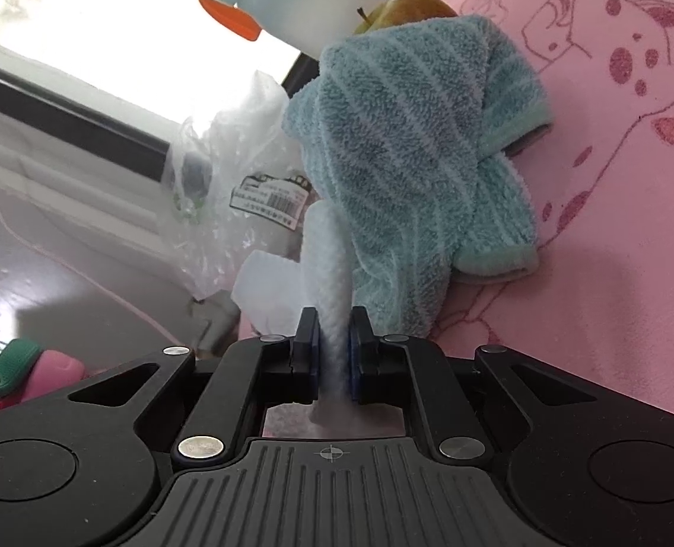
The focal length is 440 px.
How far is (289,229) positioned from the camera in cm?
32.2

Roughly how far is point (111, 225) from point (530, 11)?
0.509 metres

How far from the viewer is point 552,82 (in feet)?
0.540

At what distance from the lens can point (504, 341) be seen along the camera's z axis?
0.151 m

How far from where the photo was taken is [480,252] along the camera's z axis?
0.154 m

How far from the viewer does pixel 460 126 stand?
147 mm

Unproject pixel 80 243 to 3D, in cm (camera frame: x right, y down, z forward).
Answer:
(-33.3, -3.1, 50.6)

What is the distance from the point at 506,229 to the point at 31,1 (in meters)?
0.578

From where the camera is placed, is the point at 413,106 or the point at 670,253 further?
the point at 413,106

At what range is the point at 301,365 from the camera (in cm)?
9.7

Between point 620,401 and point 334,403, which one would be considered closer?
point 620,401

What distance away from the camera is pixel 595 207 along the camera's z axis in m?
0.130

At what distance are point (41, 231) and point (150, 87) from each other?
0.782 ft

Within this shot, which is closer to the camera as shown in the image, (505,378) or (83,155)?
(505,378)

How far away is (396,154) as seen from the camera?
150 millimetres

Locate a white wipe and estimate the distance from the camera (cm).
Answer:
(327, 254), 12.6 cm

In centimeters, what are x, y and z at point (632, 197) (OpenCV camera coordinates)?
(9.5, -2.2, 11.8)

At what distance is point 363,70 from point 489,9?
15.4 centimetres
